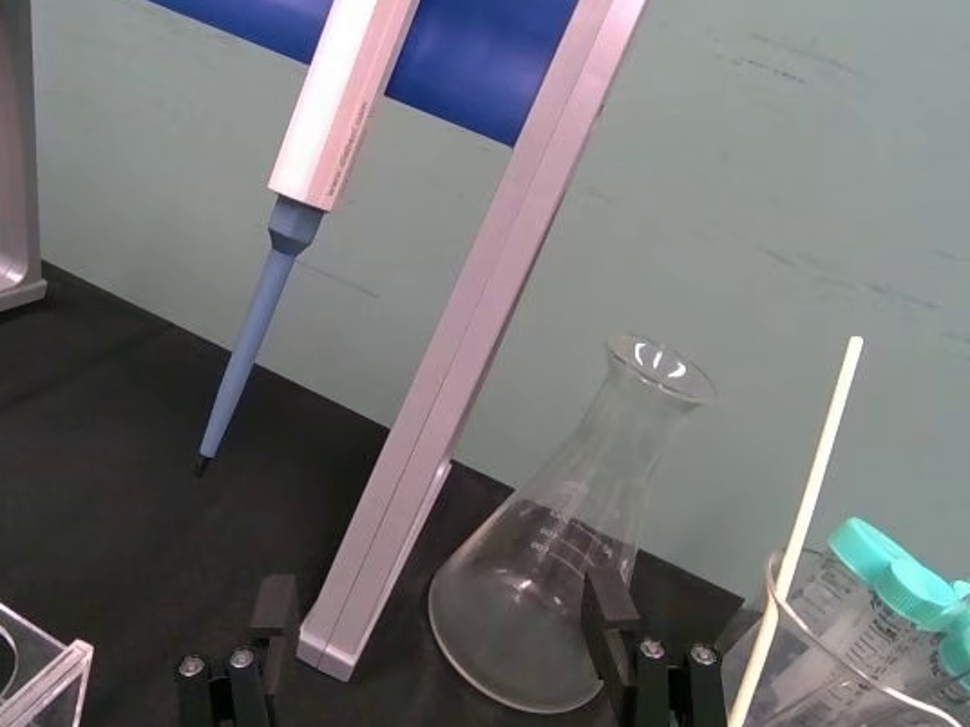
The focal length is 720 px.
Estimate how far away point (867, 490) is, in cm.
60.7
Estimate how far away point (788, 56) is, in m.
0.528
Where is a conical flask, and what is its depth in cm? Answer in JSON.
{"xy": [509, 590], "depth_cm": 27.8}
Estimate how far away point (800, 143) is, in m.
0.543
